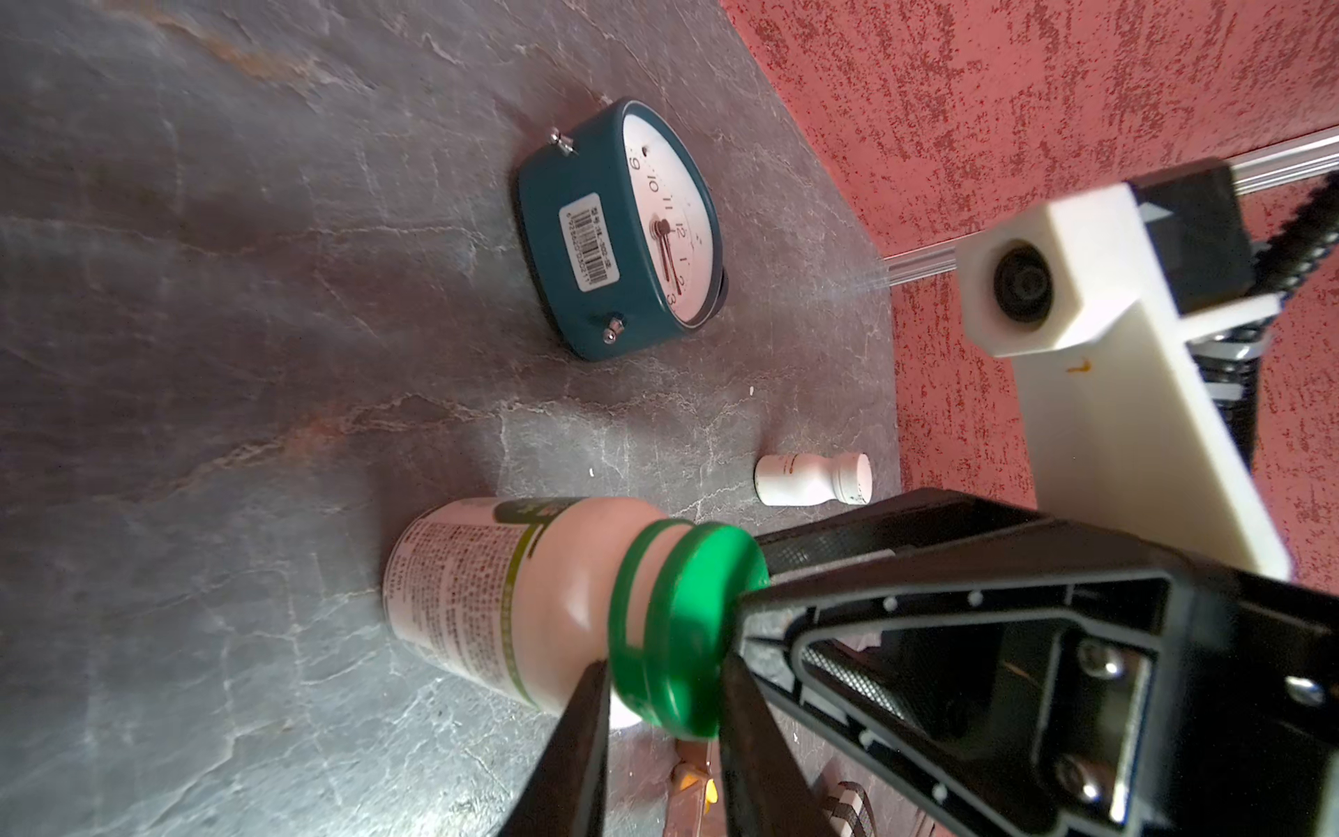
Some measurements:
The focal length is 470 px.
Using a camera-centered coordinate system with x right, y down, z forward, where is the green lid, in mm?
(0, 44, 86)
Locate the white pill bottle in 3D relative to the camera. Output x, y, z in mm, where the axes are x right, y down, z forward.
(-32, 37, 108)
